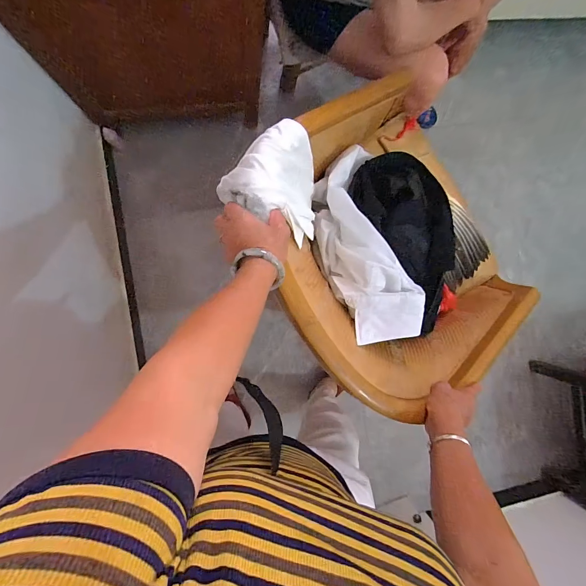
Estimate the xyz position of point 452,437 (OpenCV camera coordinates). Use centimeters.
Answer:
(23.9, 21.6, 46.5)

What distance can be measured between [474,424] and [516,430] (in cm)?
15.5

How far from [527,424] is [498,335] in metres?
1.008

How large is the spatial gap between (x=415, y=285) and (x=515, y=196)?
115.8 cm

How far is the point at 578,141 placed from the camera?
1.142m

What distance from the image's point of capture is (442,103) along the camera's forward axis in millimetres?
1251

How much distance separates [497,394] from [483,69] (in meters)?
1.304

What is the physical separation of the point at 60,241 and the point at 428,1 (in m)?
1.001

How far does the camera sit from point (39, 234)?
0.712 m

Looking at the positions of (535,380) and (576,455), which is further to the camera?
(535,380)

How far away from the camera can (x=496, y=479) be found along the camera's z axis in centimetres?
135.5

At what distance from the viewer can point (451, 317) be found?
766mm

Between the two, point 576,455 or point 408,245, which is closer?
point 408,245

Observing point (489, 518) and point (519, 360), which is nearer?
point (489, 518)

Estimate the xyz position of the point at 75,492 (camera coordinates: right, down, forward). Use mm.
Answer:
(-107, 98, 153)

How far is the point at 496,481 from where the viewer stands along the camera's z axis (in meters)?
1.356

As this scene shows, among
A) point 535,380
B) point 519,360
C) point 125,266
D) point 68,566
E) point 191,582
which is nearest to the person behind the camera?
point 68,566

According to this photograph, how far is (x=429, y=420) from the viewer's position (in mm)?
506

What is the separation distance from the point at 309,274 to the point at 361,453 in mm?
1036

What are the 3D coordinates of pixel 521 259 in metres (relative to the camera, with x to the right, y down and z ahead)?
(1.022, -0.150, 1.392)

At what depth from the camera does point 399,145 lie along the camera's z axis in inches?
30.81

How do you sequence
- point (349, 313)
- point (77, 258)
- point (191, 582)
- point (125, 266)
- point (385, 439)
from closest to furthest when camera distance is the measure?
point (191, 582), point (349, 313), point (77, 258), point (125, 266), point (385, 439)

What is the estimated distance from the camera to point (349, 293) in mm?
567
